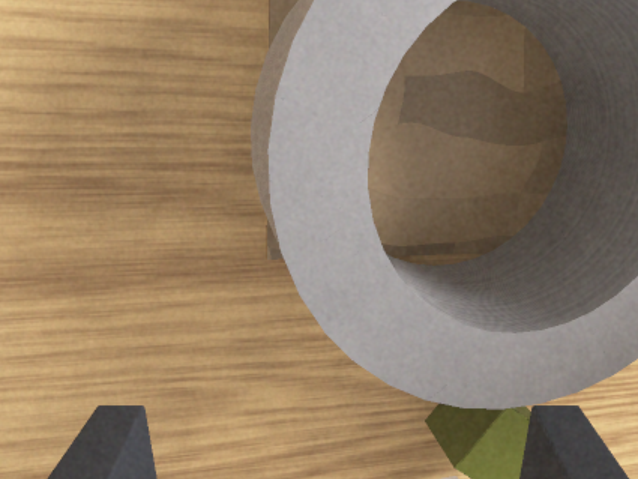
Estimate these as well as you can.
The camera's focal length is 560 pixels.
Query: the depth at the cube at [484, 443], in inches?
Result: 6.4
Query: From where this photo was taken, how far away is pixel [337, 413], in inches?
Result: 7.0
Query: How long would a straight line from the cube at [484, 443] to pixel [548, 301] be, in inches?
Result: 2.1
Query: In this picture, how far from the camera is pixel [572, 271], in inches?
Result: 5.6
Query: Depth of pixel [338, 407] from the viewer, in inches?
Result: 7.0
